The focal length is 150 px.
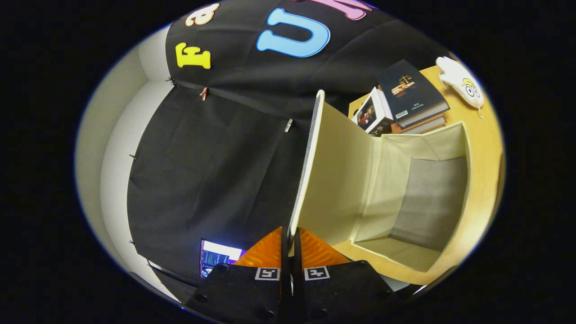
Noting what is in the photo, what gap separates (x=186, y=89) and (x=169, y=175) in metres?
0.83

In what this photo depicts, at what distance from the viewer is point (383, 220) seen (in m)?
0.29

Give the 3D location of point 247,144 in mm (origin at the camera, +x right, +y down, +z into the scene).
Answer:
(-298, -182, 964)

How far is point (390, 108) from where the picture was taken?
323 millimetres

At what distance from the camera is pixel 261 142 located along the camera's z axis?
3.256 feet

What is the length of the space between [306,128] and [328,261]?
1098 mm

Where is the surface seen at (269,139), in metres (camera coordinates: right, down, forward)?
(-0.153, -0.227, 1.011)

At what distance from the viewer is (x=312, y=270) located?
6.4cm

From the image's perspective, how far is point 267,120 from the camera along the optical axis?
1.02 m

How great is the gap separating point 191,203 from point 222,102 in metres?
0.87

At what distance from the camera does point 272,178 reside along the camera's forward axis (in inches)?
38.83

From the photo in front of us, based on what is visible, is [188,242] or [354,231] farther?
[188,242]

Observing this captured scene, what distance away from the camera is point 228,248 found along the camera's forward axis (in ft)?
2.56

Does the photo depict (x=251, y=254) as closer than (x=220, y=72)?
Yes

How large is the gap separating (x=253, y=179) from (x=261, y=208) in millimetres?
228

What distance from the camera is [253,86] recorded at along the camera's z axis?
0.83 m

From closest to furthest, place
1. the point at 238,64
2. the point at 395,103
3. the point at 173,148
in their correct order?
the point at 395,103 < the point at 238,64 < the point at 173,148

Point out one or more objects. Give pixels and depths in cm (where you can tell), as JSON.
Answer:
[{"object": "lit screen", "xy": [218, 256], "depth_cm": 74.5}, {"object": "storage box", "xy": [427, 202]}, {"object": "wooden table", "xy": [483, 148]}, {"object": "white plush toy", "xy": [463, 83]}]
